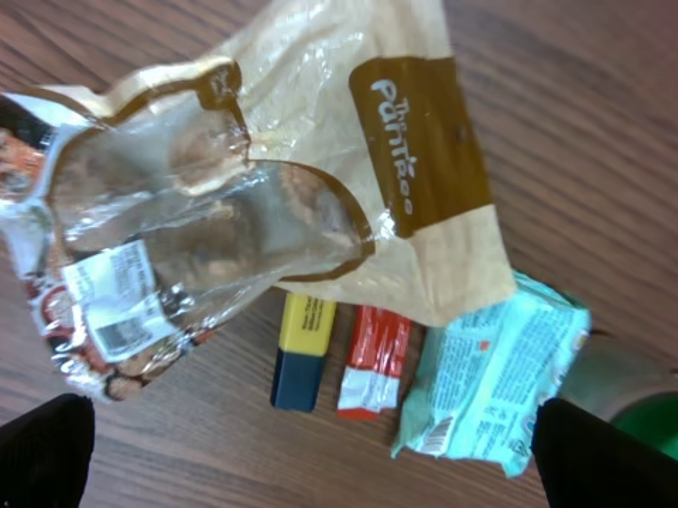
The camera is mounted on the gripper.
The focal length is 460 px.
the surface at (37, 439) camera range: 7.4 centimetres
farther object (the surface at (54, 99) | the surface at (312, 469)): the surface at (312, 469)
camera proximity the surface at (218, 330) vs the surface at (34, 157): the surface at (34, 157)
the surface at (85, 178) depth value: 18.5 centimetres
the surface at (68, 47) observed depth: 19.3 centimetres
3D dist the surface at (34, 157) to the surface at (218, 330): 11.6 centimetres
